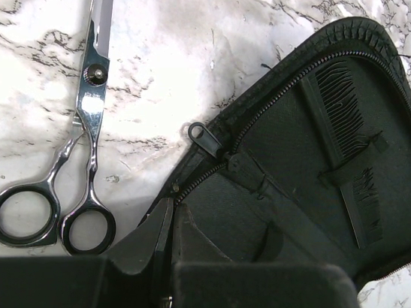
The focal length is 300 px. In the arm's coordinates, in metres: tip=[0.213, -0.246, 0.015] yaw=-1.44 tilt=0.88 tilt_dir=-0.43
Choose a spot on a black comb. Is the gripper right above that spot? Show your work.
Black comb: pixel (340, 117)
Spot straight below the gripper: (165, 207)
Offset right in the image ≈ 0.093 m
Offset up in the image ≈ 0.047 m
Image right, in the arm's axes = (cos(yaw), sin(yaw)) = (cos(-1.44), sin(-1.44)) = (0.130, -0.991)
Image up, in the arm's axes = (-sin(yaw), cos(yaw)) = (0.991, 0.130)
Move = offset right · image right + offset up · image up = 0.093 · (0.130, -0.991) + 0.047 · (0.991, 0.130) = (0.059, -0.086) m
New position = tip + move = (0.213, -0.246) + (0.059, -0.086) = (0.272, -0.332) m
Length of the move = √(0.059² + (-0.086)²) = 0.104 m
Lined up (within 0.02 m)? 0.104 ≥ 0.02, so no
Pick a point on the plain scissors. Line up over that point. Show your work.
Plain scissors: pixel (91, 102)
Spot straight below the gripper: (165, 207)
Offset right in the image ≈ -0.037 m
Offset up in the image ≈ 0.052 m
Image right, in the arm's axes = (cos(yaw), sin(yaw)) = (cos(-1.44), sin(-1.44)) = (0.130, -0.991)
Image up, in the arm's axes = (-sin(yaw), cos(yaw)) = (0.991, 0.130)
Move = offset right · image right + offset up · image up = -0.037 · (0.130, -0.991) + 0.052 · (0.991, 0.130) = (0.047, 0.043) m
New position = tip + move = (0.213, -0.246) + (0.047, 0.043) = (0.260, -0.203) m
Length of the move = √(0.047² + 0.043²) = 0.064 m
Lined up before moving (within 0.02 m)? 0.064 ≥ 0.02, so no
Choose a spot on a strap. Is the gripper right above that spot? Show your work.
Strap: pixel (378, 144)
Spot straight below the gripper: (165, 207)
Offset right in the image ≈ 0.129 m
Offset up in the image ≈ 0.031 m
Image right, in the arm's axes = (cos(yaw), sin(yaw)) = (cos(-1.44), sin(-1.44)) = (0.130, -0.991)
Image up, in the arm's axes = (-sin(yaw), cos(yaw)) = (0.991, 0.130)
Move = offset right · image right + offset up · image up = 0.129 · (0.130, -0.991) + 0.031 · (0.991, 0.130) = (0.047, -0.124) m
New position = tip + move = (0.213, -0.246) + (0.047, -0.124) = (0.260, -0.370) m
Length of the move = √(0.047² + (-0.124)²) = 0.133 m
Lined up (within 0.02 m)? 0.133 ≥ 0.02, so no
